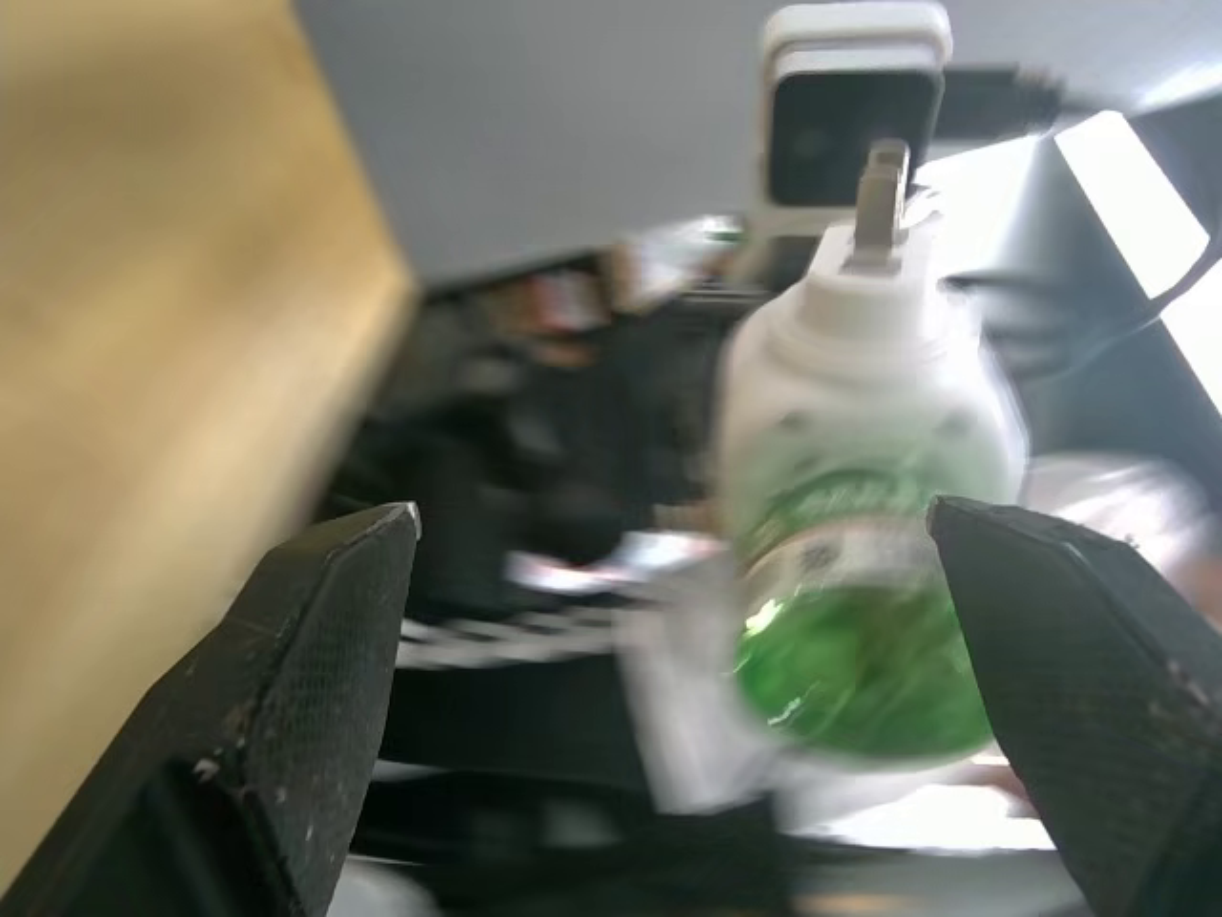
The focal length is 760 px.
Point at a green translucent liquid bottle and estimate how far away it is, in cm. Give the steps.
Position in the image: (850, 654)
Opposite edges: (807, 482), (876, 756)
Size in pixels = sqrt((876 - 807)^2 + (756 - 482)^2) = 283 px
Actual size ≈ 4.2 cm
Depth = focal length * actual size / size in pixels = 760 * 4.2 / 283 = 11.3 cm
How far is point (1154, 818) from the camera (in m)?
0.063
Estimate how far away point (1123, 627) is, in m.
0.066
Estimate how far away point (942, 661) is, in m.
0.107
